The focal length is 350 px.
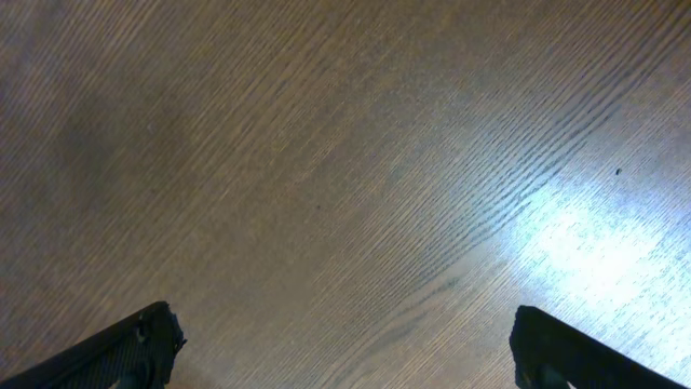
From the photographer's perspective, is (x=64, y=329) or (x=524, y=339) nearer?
(x=524, y=339)

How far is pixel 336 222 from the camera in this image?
248mm

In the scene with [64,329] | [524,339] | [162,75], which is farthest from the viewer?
[64,329]

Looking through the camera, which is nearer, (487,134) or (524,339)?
(524,339)

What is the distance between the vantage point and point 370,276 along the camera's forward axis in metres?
0.26

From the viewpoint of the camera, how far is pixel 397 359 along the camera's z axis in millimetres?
265

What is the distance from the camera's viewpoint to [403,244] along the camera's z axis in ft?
0.82

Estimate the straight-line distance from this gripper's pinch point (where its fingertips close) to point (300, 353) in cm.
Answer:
19.2

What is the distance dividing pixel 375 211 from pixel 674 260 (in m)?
0.22

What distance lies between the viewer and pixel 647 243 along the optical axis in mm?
251

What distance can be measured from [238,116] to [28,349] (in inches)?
9.32

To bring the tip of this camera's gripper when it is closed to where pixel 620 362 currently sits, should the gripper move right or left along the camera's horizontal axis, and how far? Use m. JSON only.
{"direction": "right", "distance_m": 0.050}

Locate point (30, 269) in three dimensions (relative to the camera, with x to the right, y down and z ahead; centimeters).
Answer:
(-22.5, 5.5, 25.0)

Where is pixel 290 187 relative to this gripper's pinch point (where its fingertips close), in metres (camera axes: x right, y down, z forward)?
(-0.035, -0.039, 0.149)

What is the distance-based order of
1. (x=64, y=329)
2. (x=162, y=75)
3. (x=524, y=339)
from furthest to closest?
(x=64, y=329) → (x=162, y=75) → (x=524, y=339)

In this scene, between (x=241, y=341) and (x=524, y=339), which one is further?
(x=241, y=341)

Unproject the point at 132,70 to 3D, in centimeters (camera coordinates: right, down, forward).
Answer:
(-13.9, -8.1, 23.0)

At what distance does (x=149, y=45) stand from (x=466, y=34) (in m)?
0.21

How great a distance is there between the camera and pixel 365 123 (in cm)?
23.7

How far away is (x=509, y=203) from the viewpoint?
0.806ft

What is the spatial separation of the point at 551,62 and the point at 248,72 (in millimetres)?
201

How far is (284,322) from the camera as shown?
0.26 metres

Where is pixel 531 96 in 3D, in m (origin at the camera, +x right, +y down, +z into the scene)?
(0.127, -0.065, 0.234)

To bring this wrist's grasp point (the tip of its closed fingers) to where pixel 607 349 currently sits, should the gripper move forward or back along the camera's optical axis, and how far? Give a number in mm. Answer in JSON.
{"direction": "back", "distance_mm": 27}

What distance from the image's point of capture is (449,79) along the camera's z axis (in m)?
0.23

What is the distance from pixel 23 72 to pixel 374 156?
0.780 ft

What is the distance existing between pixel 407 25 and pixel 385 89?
42mm
